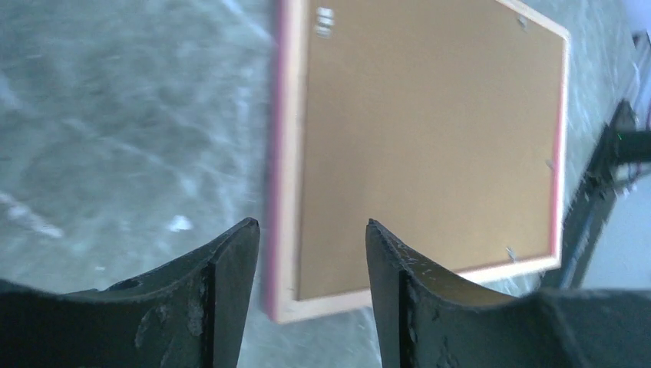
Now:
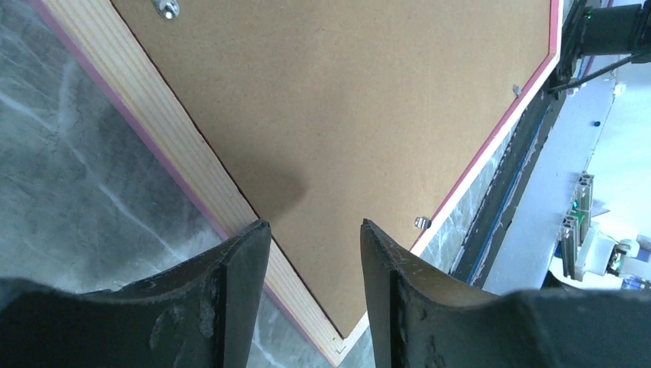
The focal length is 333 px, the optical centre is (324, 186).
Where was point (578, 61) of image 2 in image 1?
[621, 167]
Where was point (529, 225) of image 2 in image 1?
hidden
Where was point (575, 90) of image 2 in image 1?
[625, 192]
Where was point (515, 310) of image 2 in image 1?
on the gripper
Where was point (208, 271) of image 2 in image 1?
on the gripper
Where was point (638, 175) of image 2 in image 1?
out of view
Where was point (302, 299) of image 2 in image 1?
hidden
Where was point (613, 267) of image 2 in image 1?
out of view
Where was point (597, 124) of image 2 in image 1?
out of view
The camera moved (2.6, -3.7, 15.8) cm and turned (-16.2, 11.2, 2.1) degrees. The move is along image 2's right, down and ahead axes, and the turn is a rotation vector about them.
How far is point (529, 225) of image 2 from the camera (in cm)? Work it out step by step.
Match in image 1: hidden, so can't triangulate
Depth by eye ≈ 56.2 cm
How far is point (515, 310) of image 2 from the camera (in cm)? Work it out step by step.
Match in image 1: it moves with the camera, so can't triangulate
Depth by eye ≈ 3.3 cm
